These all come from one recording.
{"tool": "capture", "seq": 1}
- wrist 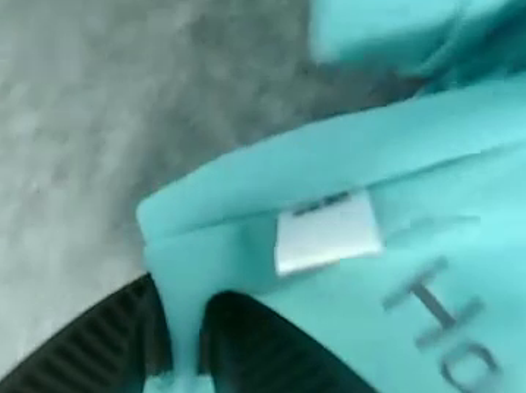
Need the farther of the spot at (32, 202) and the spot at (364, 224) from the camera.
Of the two, the spot at (32, 202) and the spot at (364, 224), the farther is the spot at (32, 202).
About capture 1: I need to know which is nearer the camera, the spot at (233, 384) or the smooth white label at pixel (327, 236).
Comparing the spot at (233, 384) and the smooth white label at pixel (327, 236), the smaller distance from the camera belongs to the spot at (233, 384).
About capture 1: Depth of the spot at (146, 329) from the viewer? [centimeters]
The picture puts the spot at (146, 329) at a depth of 12 centimeters.
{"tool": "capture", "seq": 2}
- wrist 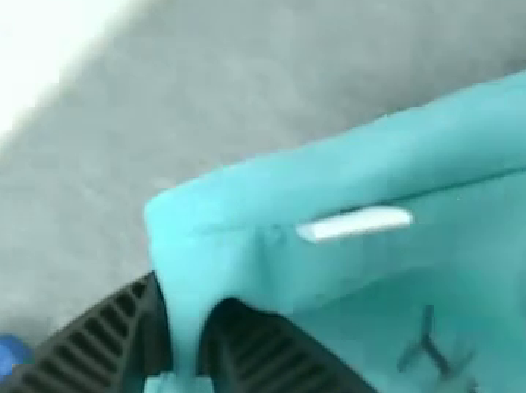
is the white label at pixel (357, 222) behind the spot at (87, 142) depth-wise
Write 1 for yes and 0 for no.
0
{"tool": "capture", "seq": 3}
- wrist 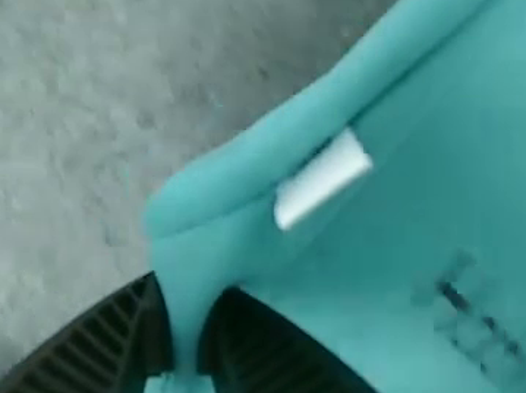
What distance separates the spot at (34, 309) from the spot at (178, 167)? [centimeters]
The estimated distance from the spot at (178, 167) to the spot at (34, 309) is 7 centimeters.
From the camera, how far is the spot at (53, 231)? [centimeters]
The distance from the camera to the spot at (53, 231) is 21 centimeters.
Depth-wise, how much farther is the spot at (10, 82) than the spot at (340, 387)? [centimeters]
Subtracting the depth of the spot at (340, 387) from that of the spot at (10, 82) gives 12 centimeters.
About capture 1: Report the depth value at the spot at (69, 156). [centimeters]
Measured from the camera, the spot at (69, 156) is 17 centimeters away.
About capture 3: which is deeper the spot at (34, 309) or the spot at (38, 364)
Seen from the camera, of the spot at (34, 309) and the spot at (38, 364) the further one is the spot at (34, 309).
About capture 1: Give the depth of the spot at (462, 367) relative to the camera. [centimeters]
The estimated depth of the spot at (462, 367) from the camera is 15 centimeters.
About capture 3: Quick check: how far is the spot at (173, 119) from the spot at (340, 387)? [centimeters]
The 3D distance between the spot at (173, 119) and the spot at (340, 387) comes to 12 centimeters.
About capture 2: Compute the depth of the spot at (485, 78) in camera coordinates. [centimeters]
The spot at (485, 78) sits 38 centimeters from the camera.
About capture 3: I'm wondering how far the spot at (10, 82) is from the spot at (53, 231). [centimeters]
The vector from the spot at (53, 231) to the spot at (10, 82) has a length of 5 centimeters.
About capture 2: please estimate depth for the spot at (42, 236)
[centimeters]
The picture puts the spot at (42, 236) at a depth of 44 centimeters.
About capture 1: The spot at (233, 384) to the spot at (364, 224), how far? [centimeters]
distance from the spot at (233, 384) to the spot at (364, 224) is roughly 4 centimeters
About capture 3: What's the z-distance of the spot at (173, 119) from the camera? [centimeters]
The spot at (173, 119) is at a depth of 20 centimeters.
